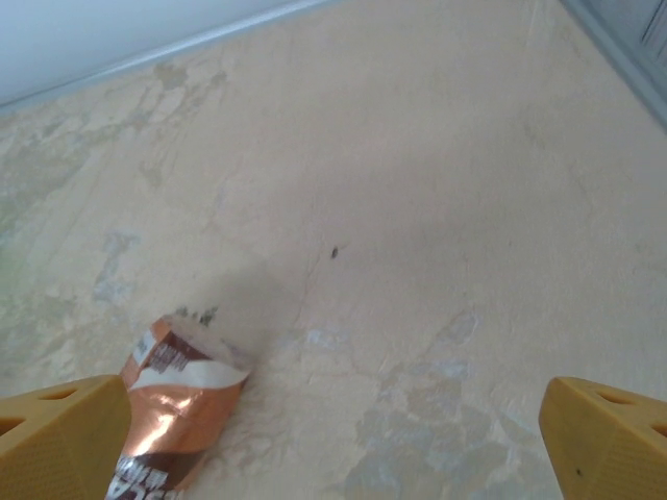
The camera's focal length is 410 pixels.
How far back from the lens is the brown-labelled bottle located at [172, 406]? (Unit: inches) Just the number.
7.1
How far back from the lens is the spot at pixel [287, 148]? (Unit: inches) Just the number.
12.2
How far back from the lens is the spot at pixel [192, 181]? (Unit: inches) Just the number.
12.4
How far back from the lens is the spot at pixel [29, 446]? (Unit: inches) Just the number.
2.6
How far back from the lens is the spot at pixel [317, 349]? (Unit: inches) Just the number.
9.4
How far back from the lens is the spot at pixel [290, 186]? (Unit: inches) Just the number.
11.6
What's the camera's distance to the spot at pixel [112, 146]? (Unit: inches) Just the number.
13.9
